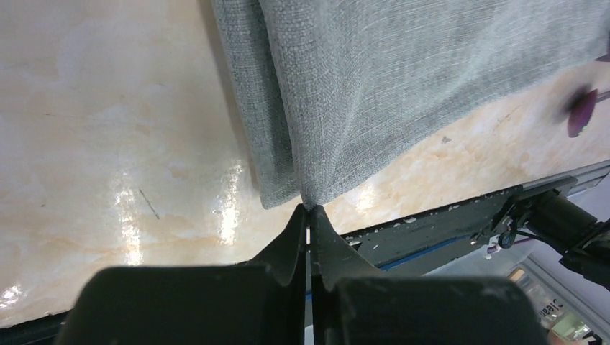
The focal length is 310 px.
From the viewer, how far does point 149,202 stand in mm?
130

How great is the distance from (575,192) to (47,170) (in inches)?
29.33

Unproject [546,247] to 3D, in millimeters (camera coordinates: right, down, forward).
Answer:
(547, 174, 712)

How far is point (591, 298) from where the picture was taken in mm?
663

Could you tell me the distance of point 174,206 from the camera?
5.44 inches

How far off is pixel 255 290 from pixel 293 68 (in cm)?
9.3

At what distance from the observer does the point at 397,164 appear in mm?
209

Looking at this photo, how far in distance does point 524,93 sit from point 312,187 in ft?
0.67

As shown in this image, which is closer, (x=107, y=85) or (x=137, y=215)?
(x=107, y=85)

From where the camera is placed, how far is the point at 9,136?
9.1 cm

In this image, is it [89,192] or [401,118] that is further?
[401,118]

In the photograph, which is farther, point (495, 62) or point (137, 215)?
point (495, 62)

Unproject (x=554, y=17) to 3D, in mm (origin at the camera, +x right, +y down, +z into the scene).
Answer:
(149, -95, 188)

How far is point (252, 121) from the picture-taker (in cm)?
12.5

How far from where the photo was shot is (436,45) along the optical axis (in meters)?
0.15

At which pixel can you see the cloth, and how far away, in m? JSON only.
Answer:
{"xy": [374, 93], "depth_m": 0.151}

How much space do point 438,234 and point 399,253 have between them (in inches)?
2.20

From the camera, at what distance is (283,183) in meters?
0.15
